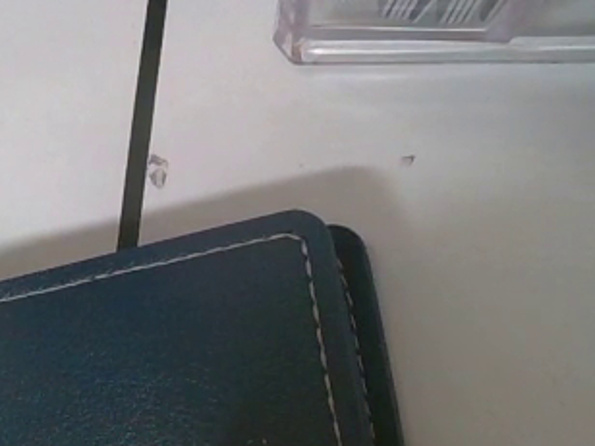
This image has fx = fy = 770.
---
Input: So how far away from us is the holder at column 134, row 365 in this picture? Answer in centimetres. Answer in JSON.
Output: {"estimate_cm": 10.4}
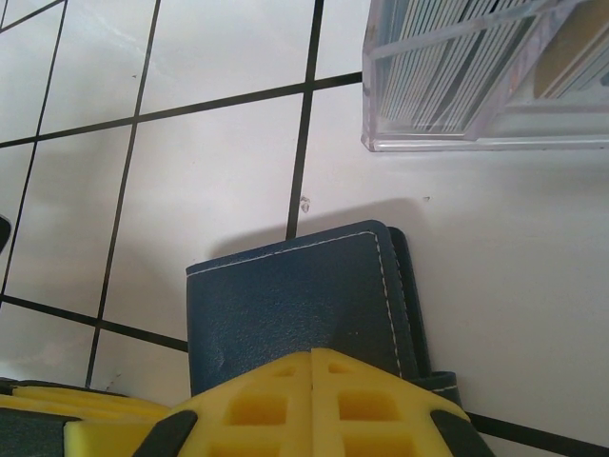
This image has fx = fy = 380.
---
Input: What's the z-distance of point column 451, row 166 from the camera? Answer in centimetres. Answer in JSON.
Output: {"estimate_cm": 10.6}
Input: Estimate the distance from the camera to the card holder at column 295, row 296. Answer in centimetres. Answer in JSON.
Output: {"estimate_cm": 10.8}
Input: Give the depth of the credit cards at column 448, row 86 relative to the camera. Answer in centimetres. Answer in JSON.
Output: {"estimate_cm": 8.0}
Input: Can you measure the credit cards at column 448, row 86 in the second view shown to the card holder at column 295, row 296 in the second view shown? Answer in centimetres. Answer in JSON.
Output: {"estimate_cm": 6.6}
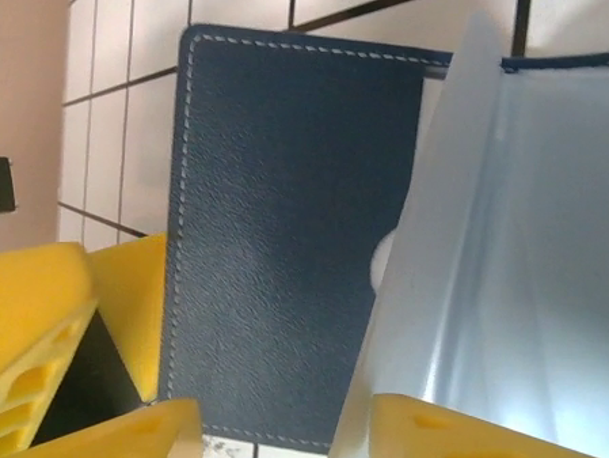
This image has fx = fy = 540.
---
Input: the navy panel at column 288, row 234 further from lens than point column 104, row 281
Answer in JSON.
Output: {"estimate": false}
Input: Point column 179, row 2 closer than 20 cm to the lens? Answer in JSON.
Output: {"estimate": false}
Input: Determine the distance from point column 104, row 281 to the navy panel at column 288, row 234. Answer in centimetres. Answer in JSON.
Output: {"estimate_cm": 8.2}
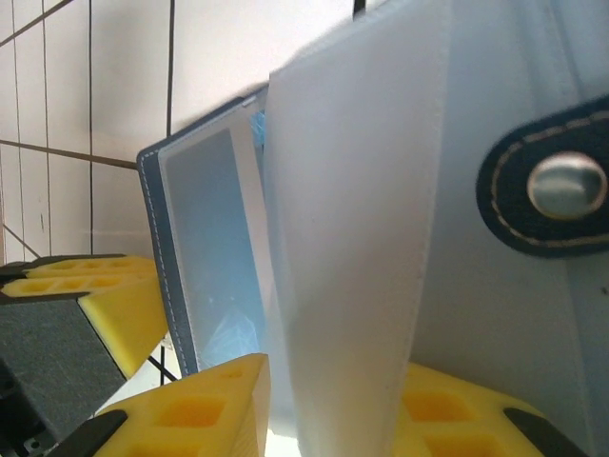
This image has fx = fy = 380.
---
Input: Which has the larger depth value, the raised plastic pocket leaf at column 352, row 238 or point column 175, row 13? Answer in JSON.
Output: {"estimate": "point column 175, row 13"}
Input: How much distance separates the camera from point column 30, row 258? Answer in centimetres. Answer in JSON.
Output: {"estimate_cm": 37.7}
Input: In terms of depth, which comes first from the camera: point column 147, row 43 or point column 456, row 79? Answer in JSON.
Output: {"estimate": "point column 456, row 79"}
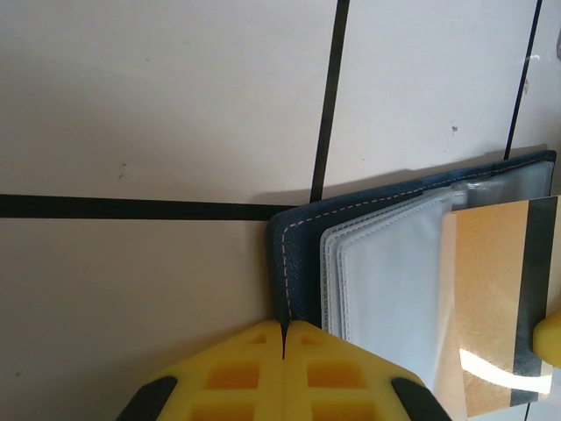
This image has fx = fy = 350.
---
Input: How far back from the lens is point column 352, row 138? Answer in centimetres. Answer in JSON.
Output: {"estimate_cm": 9.6}
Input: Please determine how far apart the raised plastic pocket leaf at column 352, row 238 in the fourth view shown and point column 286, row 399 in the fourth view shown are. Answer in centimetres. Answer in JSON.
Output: {"estimate_cm": 5.7}
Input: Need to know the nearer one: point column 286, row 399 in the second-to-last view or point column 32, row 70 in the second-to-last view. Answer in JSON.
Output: {"estimate": "point column 286, row 399 in the second-to-last view"}
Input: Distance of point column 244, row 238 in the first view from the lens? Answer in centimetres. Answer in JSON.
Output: {"estimate_cm": 10.4}
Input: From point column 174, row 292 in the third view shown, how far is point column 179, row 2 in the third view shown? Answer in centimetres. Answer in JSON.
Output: {"estimate_cm": 22.6}
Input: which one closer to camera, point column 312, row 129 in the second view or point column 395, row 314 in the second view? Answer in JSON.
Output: {"estimate": "point column 395, row 314 in the second view"}
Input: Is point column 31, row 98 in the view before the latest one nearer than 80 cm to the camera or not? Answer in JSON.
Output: {"estimate": true}
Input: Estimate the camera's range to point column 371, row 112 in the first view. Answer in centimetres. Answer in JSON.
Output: {"estimate_cm": 11.6}
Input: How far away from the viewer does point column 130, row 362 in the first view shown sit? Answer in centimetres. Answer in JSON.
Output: {"estimate_cm": 10.5}
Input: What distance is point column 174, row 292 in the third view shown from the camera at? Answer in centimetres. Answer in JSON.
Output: {"estimate_cm": 12.9}
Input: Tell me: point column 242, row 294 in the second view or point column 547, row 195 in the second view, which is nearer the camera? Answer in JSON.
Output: {"estimate": "point column 547, row 195 in the second view"}
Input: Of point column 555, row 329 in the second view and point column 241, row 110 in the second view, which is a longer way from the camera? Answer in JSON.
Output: {"estimate": "point column 241, row 110 in the second view"}
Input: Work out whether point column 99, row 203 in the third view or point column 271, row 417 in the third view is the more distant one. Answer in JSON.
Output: {"estimate": "point column 99, row 203 in the third view"}
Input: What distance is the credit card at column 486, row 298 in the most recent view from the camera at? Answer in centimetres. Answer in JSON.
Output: {"estimate_cm": 12.5}
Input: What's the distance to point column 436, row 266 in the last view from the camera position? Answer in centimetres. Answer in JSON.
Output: {"estimate_cm": 11.3}
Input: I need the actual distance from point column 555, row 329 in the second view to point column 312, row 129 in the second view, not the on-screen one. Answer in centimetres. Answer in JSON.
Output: {"estimate_cm": 9.3}
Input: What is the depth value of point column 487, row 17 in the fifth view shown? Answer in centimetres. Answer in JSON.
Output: {"estimate_cm": 11.9}
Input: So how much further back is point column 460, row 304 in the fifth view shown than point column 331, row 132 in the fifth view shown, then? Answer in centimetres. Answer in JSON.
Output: {"estimate_cm": 3.0}
